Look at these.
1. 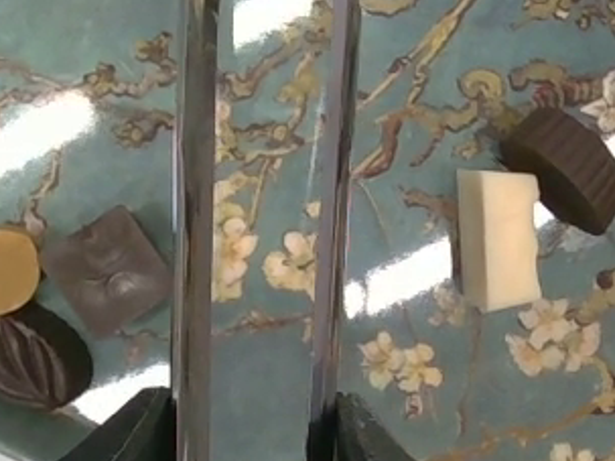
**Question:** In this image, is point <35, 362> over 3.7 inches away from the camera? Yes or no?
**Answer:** yes

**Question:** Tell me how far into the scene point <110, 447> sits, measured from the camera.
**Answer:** That's 4.2 inches.

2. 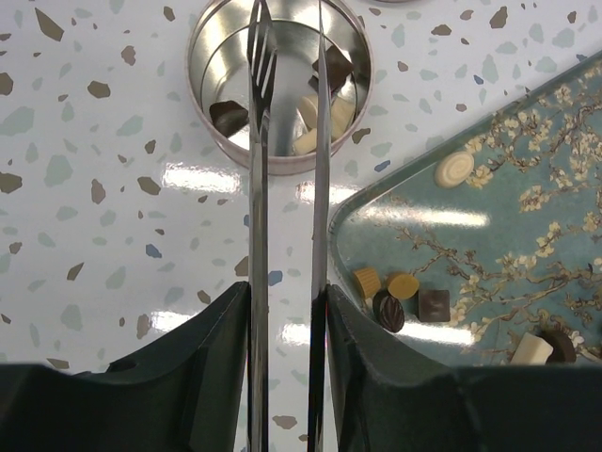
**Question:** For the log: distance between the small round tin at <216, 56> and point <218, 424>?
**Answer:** Estimated: 11.7 inches.

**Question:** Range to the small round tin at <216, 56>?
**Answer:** Approximately 12.1 inches.

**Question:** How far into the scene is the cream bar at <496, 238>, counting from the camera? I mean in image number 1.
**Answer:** The depth is 7.9 inches.

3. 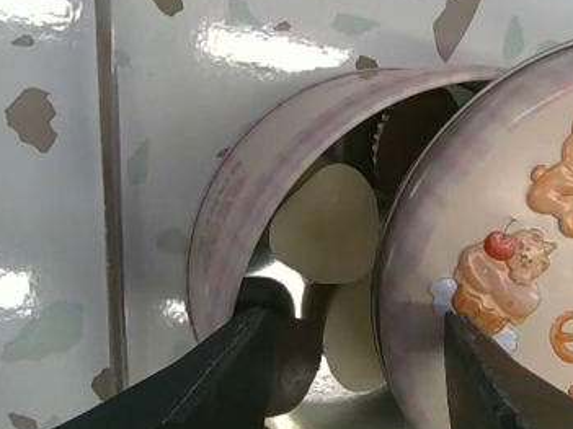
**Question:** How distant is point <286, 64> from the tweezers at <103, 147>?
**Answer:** They're about 2.3 inches apart.

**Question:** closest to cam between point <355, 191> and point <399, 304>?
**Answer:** Point <399, 304> is the nearer one.

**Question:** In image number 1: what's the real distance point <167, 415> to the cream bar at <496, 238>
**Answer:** It comes to 4.1 inches.

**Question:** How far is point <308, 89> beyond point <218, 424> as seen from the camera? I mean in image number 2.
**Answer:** That's about 9.2 inches.

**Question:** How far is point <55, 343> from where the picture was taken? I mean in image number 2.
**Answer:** That's 11.8 inches.

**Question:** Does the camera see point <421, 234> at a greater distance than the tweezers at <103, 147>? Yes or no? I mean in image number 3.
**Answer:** no

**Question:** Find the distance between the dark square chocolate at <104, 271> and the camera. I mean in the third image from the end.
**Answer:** Depth: 7.9 inches.

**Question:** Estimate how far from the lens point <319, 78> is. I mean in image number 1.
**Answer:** About 8.5 inches from the camera.

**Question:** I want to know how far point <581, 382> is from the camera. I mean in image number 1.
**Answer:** It's roughly 9.0 inches from the lens.

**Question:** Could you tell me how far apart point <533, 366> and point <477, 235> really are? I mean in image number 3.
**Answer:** About 1.4 inches apart.

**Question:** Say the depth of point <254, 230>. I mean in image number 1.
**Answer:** Its depth is about 8.6 inches.

